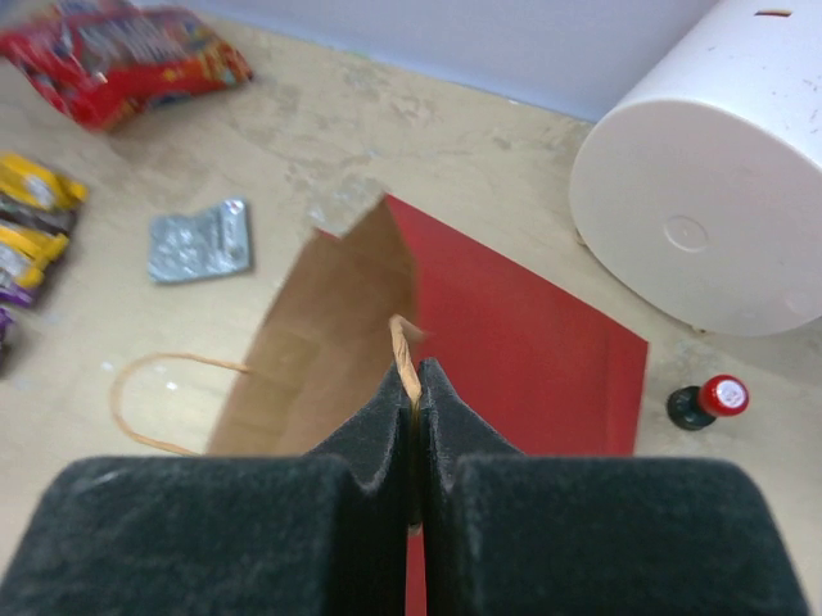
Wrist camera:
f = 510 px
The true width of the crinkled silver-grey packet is 11 cm.
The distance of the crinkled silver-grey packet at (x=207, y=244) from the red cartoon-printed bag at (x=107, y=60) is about 21 cm.
